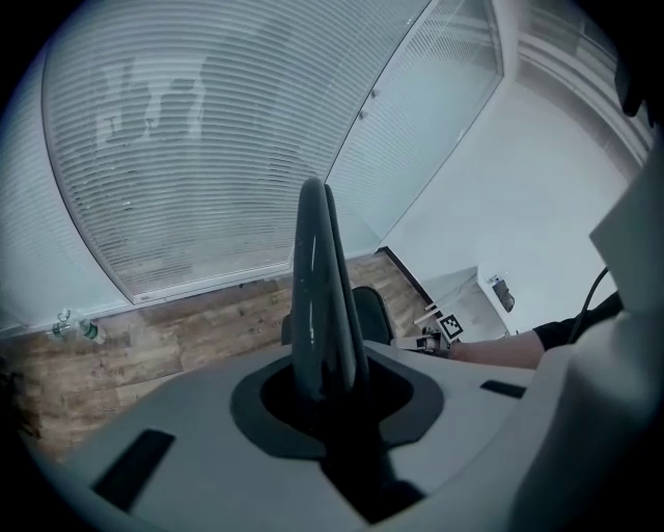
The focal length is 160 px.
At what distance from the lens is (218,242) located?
0.74 m

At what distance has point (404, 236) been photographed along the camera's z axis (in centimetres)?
191.5

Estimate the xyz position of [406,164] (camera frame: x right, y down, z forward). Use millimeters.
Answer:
(573, -786, 1016)

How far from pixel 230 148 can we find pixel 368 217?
1135 millimetres

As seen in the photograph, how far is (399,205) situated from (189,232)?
1688 millimetres

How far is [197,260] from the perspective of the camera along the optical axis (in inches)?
28.97

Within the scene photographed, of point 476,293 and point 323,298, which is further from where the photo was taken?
point 476,293

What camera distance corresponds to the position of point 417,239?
70.82 inches

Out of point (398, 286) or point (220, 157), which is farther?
point (398, 286)

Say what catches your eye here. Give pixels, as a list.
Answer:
- blind-covered glass wall [229,134]

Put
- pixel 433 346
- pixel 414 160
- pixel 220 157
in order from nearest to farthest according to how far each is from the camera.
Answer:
pixel 433 346 → pixel 220 157 → pixel 414 160

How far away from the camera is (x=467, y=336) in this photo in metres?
1.55

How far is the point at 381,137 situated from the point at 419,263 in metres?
1.61

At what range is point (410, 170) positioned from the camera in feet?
3.60

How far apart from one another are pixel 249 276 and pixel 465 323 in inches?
95.25

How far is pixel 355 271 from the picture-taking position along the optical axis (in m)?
1.66

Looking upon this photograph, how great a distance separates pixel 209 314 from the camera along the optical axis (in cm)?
83.5

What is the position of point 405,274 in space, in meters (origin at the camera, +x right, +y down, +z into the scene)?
(1.040, 0.115, 2.098)
